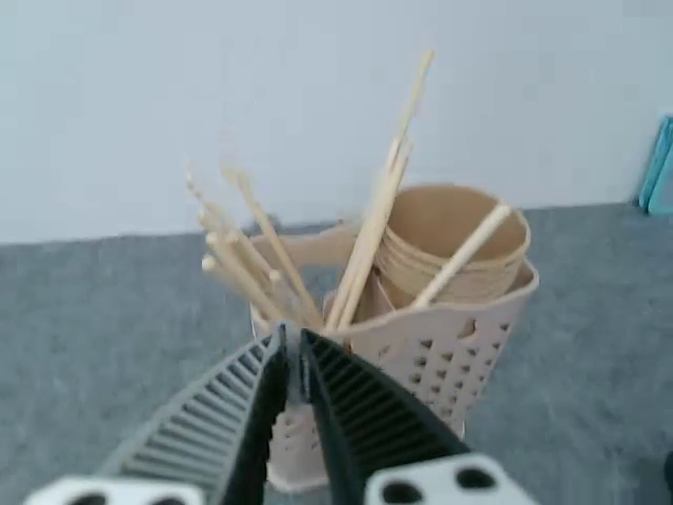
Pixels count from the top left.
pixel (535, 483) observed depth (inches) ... 12
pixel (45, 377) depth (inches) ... 14
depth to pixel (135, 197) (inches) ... 20
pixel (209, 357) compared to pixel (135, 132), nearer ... pixel (209, 357)
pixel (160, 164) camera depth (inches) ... 19
